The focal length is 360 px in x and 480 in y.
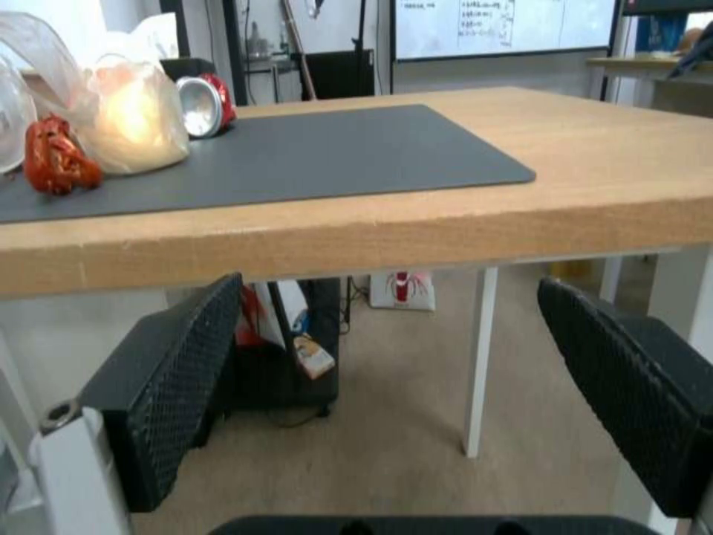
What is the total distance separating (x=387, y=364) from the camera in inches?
52.11

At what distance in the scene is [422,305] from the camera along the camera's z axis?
1.580 meters

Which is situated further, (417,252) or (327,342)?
(327,342)

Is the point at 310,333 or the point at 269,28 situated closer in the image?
the point at 310,333

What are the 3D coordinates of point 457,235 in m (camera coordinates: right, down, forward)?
(0.048, -0.011, 0.173)

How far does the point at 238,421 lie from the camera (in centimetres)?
113.6

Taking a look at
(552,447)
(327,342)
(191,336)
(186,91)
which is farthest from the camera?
(327,342)

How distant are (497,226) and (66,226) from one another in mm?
231

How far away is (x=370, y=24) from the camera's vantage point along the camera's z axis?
248.3 cm

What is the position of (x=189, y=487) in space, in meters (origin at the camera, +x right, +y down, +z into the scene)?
(-0.460, 0.446, 0.968)

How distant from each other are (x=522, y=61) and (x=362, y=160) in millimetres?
3013

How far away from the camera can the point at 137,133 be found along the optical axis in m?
0.271

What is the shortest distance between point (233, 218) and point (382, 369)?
116.6cm

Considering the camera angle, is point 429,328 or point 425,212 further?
point 429,328

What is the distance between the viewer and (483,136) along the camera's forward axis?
0.318m

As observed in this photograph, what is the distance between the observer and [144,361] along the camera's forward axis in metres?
0.074

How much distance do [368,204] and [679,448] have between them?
141mm

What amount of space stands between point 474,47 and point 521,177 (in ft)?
8.401

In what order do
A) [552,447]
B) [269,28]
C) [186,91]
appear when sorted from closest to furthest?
1. [186,91]
2. [552,447]
3. [269,28]

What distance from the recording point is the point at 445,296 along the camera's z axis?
1.682 meters

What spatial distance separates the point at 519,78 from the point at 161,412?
3.197m

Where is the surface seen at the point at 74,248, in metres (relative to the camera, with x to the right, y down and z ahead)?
(-0.141, -0.007, 0.176)

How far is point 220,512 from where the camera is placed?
0.910 metres
